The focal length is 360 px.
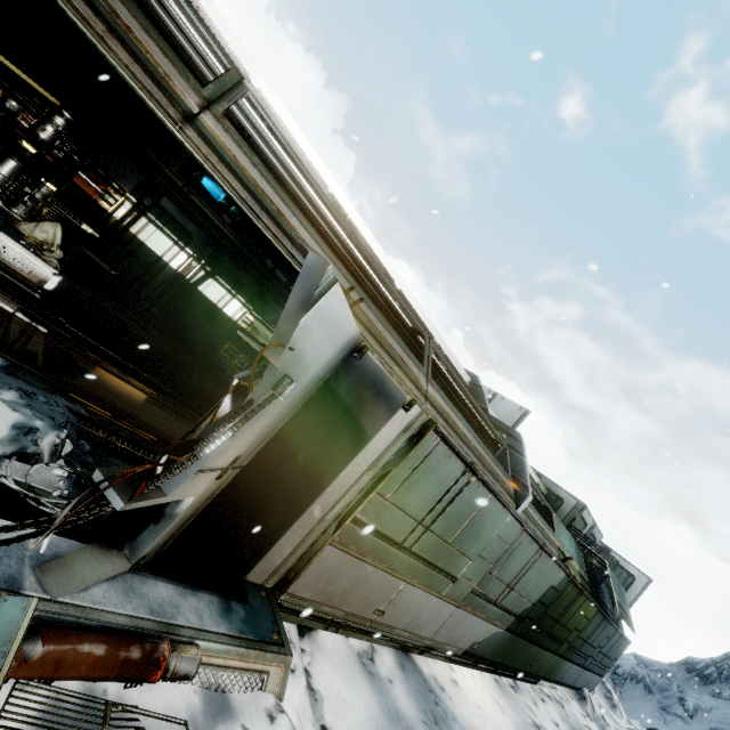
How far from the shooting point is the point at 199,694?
282cm

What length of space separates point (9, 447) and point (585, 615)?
1322 centimetres

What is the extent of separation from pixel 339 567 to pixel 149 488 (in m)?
2.83

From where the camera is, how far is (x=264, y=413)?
280 cm

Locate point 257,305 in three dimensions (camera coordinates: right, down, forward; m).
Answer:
(-3.30, -1.83, 11.16)

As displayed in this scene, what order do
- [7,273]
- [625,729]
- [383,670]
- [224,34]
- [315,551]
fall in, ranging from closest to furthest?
1. [315,551]
2. [224,34]
3. [383,670]
4. [7,273]
5. [625,729]

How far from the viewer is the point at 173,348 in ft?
30.1

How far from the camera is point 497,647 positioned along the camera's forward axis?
25.8 ft

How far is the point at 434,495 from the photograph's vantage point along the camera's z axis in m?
4.77

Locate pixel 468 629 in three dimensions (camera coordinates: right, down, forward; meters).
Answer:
(1.92, 4.92, 6.80)

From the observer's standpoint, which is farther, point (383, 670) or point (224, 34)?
point (383, 670)

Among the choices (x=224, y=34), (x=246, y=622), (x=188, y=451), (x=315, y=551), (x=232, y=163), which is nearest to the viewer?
(x=188, y=451)

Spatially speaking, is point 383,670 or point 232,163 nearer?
point 232,163

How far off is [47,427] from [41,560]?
1.30m

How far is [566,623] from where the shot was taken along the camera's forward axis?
962 cm

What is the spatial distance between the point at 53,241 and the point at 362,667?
9.87 m

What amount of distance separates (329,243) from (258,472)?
5672 millimetres

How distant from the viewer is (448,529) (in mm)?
5242

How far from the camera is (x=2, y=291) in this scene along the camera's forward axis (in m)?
5.90

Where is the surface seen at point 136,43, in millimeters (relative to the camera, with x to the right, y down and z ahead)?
(-1462, -2053, 2334)

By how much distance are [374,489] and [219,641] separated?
6.50ft

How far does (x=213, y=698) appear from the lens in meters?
2.89

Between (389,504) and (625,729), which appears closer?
(389,504)
